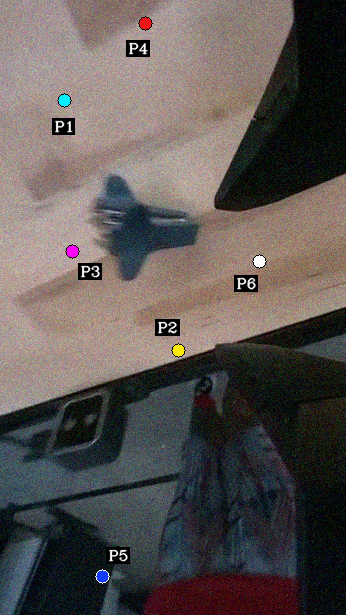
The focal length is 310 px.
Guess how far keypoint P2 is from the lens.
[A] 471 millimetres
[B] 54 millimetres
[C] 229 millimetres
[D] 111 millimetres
C
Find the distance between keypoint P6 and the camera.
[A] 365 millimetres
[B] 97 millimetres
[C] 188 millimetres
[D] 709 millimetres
C
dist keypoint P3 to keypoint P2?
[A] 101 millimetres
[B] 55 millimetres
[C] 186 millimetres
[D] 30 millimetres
A
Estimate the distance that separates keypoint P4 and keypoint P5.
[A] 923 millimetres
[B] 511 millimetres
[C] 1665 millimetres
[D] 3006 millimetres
D
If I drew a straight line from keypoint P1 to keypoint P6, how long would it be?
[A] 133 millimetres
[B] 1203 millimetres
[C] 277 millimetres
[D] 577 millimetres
A
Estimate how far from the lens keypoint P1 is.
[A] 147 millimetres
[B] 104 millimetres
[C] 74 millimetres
A
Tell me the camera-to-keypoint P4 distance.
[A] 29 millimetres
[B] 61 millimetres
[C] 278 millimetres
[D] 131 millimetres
D
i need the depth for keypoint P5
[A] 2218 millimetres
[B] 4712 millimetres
A
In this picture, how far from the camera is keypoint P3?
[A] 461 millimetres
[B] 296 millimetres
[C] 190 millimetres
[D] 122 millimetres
C
